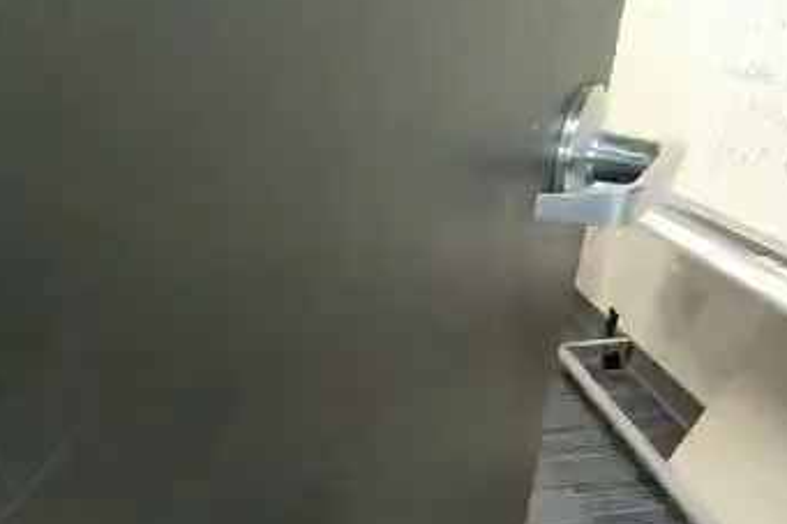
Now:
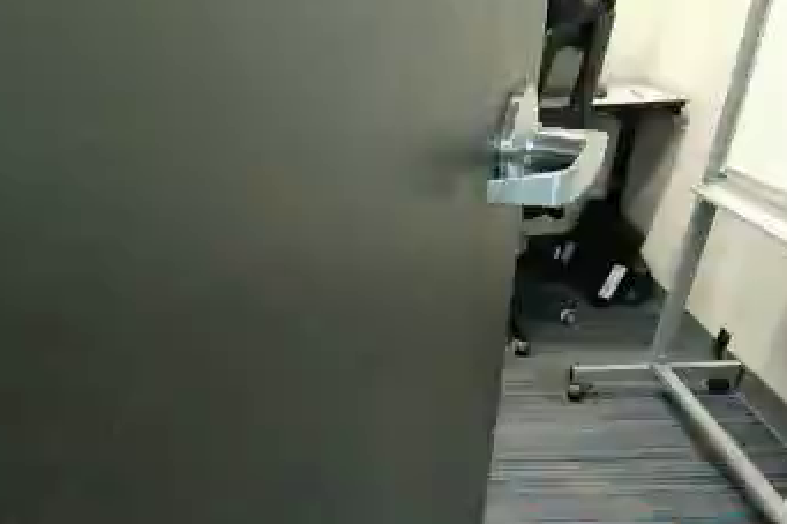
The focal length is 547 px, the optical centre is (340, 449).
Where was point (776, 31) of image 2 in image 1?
[628, 29]
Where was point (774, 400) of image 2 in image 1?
[657, 370]
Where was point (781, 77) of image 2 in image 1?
[634, 72]
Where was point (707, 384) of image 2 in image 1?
[601, 360]
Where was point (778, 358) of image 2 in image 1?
[657, 332]
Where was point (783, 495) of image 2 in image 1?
[665, 455]
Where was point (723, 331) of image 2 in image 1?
[612, 311]
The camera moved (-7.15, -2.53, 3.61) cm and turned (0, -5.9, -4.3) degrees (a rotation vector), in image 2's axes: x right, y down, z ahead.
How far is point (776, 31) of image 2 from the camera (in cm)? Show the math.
Same point in image 1: (628, 29)
Lens distortion: too large to triangulate
Depth ≈ 121.9 cm
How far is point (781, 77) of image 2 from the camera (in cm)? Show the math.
Same point in image 1: (634, 72)
Lens distortion: too large to triangulate
Depth ≈ 121.3 cm
